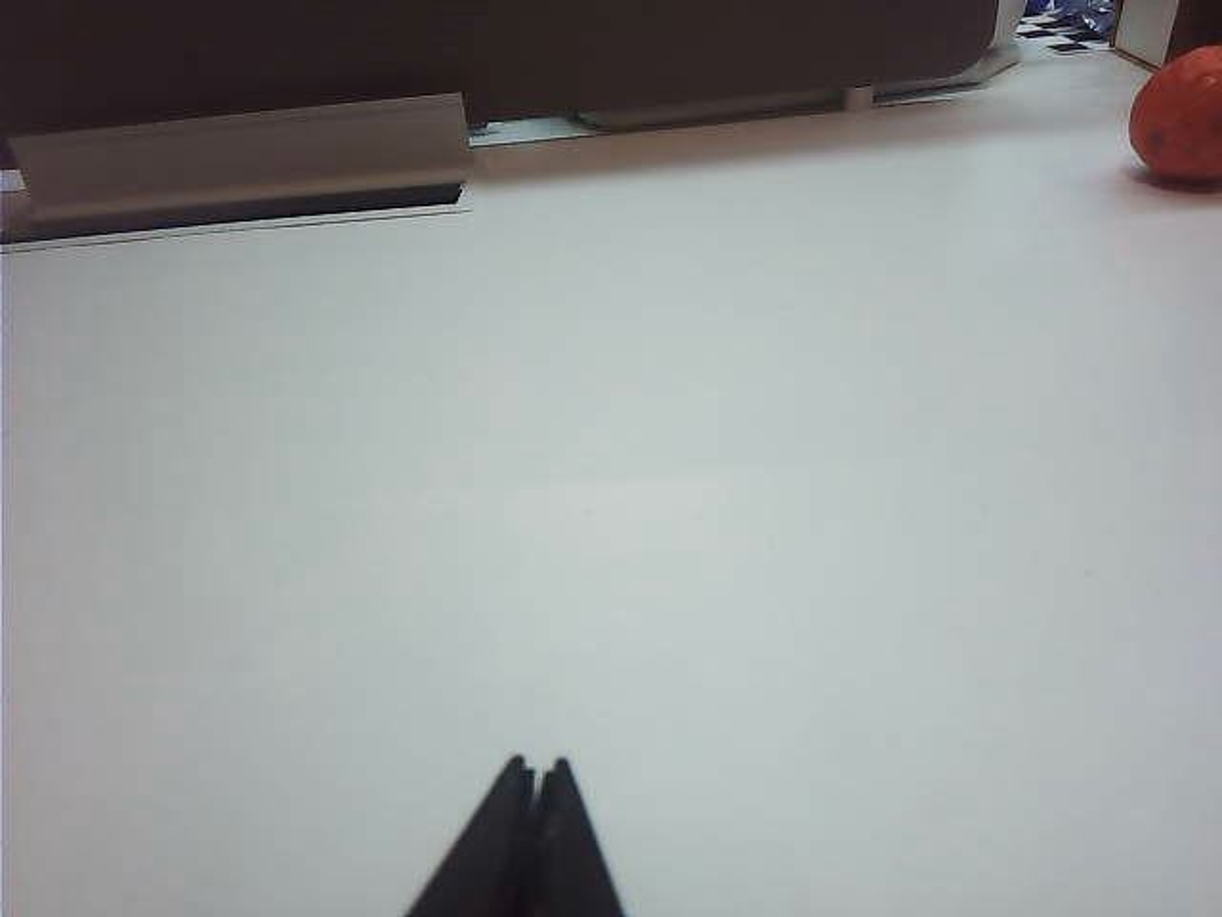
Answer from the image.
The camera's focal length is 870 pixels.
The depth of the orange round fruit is five hundred one millimetres.
